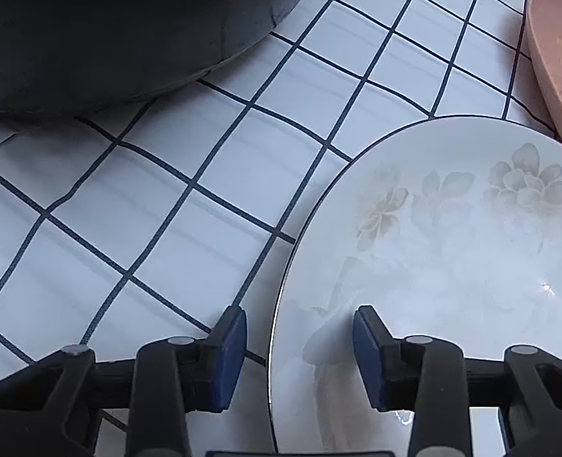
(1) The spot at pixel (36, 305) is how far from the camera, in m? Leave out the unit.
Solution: 0.153
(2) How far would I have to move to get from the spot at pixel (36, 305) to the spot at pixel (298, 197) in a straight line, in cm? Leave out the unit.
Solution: 11.1
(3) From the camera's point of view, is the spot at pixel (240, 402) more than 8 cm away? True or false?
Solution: True.
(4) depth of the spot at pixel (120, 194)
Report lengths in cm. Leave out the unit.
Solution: 17.9
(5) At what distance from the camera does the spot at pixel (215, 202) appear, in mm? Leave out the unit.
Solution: 187
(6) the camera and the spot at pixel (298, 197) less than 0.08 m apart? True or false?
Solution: False.
